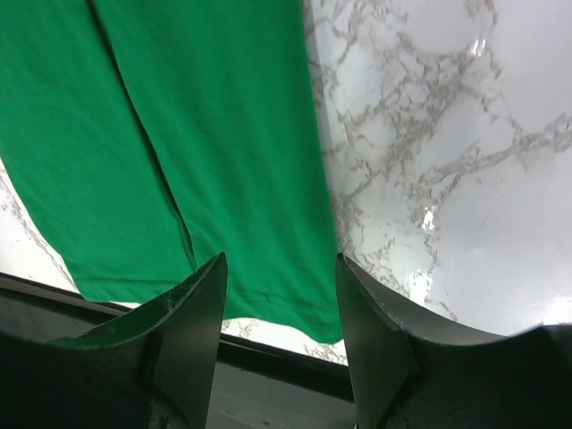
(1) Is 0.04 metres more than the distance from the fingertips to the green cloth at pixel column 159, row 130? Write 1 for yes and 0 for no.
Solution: 0
